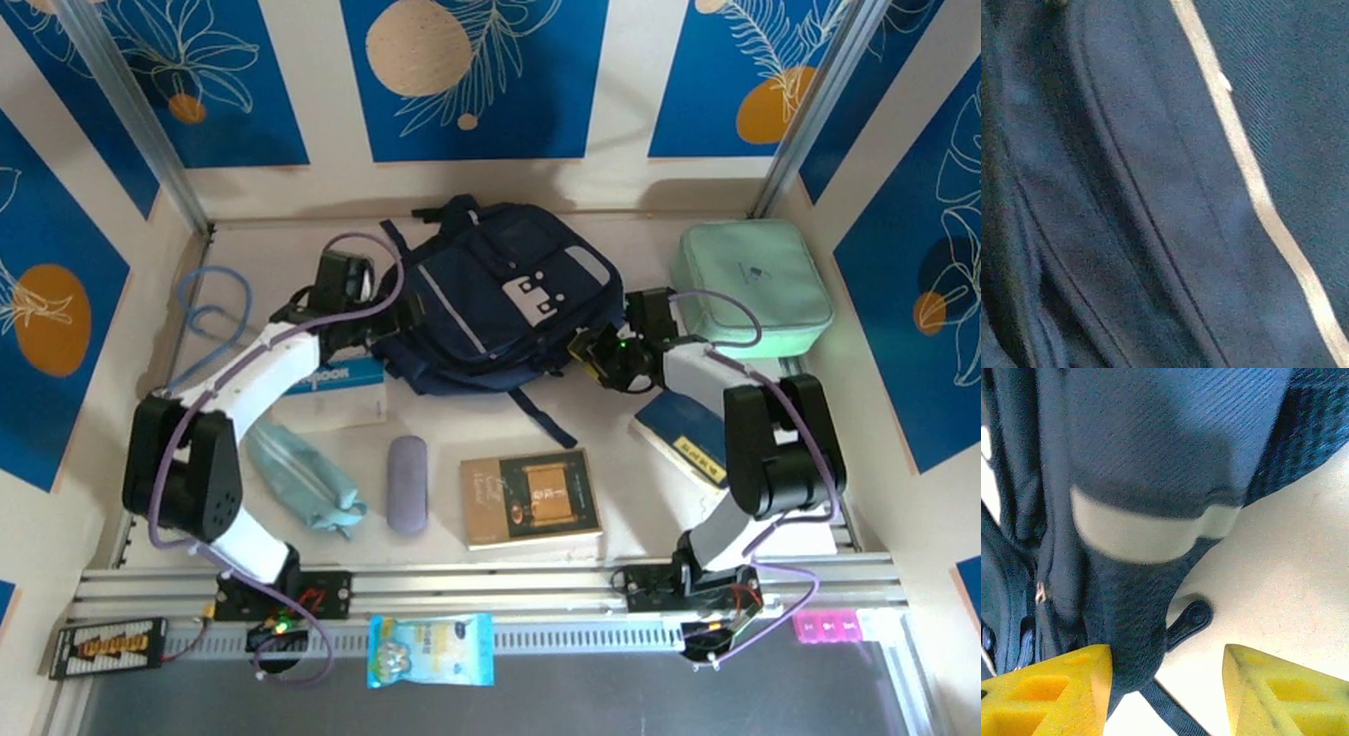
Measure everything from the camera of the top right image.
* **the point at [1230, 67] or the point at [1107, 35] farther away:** the point at [1230, 67]
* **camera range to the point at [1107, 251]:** 7 inches
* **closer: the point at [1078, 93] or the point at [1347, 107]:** the point at [1078, 93]
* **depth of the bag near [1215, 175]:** 8 inches
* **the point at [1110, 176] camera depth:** 7 inches
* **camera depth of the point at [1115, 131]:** 7 inches
